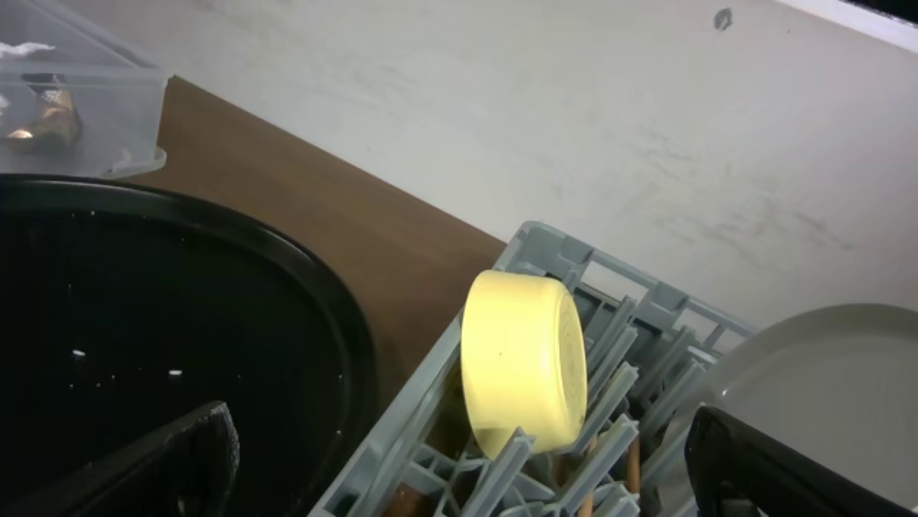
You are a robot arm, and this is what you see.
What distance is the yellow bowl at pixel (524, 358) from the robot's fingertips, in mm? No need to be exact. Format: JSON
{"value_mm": 153}

